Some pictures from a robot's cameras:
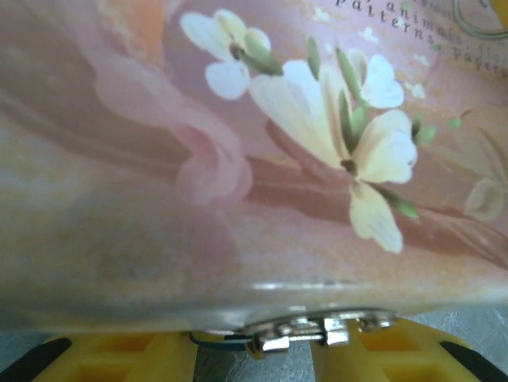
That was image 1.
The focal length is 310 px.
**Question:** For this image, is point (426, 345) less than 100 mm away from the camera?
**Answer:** yes

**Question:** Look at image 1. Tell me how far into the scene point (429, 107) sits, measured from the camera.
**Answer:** ~52 mm

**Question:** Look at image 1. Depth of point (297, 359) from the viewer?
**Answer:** ~117 mm

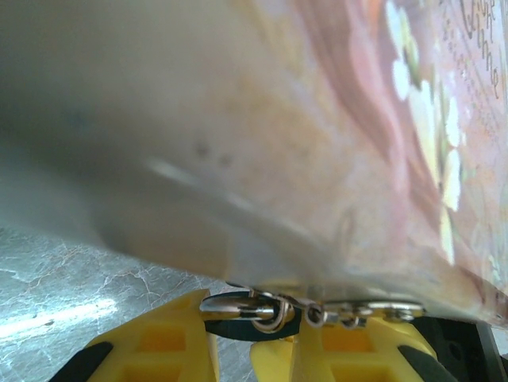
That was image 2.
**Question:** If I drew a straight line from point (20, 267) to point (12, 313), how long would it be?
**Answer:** ~18 mm

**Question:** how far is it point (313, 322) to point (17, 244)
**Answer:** ~111 mm

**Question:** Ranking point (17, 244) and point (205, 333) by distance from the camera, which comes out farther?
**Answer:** point (17, 244)

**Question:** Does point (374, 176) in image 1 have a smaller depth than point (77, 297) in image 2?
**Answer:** yes

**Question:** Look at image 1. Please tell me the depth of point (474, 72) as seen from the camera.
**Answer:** ~61 mm

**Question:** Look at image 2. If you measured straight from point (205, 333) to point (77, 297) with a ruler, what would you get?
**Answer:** ~95 mm

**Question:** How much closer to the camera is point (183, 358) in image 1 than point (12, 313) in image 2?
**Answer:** 43 mm

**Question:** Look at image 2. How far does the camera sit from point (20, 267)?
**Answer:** ~117 mm

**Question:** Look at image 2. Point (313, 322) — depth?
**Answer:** ~67 mm

